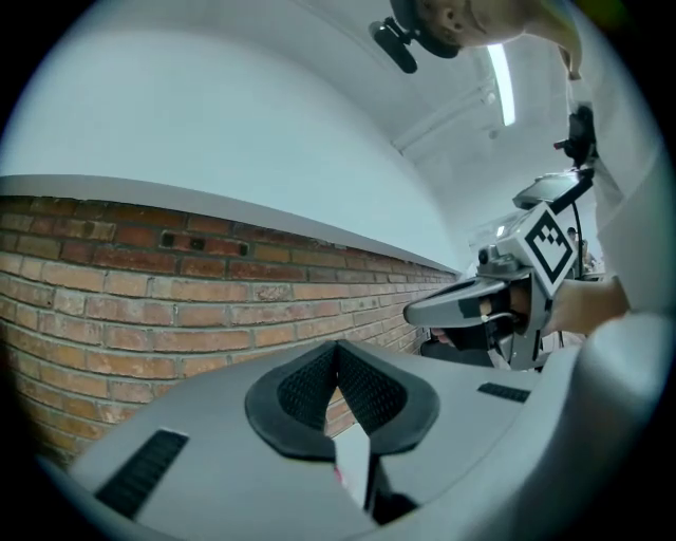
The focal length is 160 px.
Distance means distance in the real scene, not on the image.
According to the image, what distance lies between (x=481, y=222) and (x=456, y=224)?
0.465 m

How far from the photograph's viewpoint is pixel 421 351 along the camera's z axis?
0.737 meters

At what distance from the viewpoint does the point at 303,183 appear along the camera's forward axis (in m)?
0.394

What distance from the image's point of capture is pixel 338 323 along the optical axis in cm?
52.8

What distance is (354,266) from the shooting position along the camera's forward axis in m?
0.660

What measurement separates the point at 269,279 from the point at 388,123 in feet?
6.599

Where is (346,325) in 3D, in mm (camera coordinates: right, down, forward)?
(34, 207, 549)

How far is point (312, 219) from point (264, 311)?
10.44 inches

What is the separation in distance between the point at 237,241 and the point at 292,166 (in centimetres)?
24.9

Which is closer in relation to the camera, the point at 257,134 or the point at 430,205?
the point at 257,134

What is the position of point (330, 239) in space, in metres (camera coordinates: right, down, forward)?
(-0.025, -0.096, 0.522)

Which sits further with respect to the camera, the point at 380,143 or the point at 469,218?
the point at 469,218

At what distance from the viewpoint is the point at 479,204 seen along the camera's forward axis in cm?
221.3

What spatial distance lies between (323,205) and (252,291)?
29.7 cm

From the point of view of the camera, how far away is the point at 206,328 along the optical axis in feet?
0.924

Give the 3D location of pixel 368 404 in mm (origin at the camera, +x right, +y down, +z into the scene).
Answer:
(17, 77, 73)

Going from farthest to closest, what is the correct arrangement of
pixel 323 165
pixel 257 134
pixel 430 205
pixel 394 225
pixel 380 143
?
pixel 430 205 → pixel 380 143 → pixel 394 225 → pixel 323 165 → pixel 257 134

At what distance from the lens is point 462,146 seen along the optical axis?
165.2 centimetres

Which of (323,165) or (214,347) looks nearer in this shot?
(214,347)

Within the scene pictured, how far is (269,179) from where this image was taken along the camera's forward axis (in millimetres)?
325

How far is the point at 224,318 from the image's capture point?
0.315 meters

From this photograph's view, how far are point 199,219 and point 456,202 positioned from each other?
3.560 m

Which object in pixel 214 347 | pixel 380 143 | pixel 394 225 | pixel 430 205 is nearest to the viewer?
pixel 214 347
